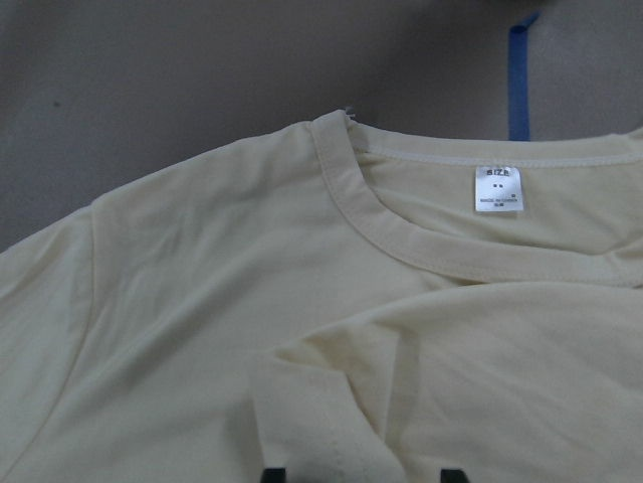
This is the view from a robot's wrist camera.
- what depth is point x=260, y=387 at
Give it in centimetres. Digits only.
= 18.1
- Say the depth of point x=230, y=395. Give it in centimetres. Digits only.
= 19.4
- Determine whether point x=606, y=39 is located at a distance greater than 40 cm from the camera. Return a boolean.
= False
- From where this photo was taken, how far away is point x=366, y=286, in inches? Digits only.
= 8.2
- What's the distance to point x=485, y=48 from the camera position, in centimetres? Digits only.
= 26.6
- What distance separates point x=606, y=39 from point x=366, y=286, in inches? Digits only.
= 7.8
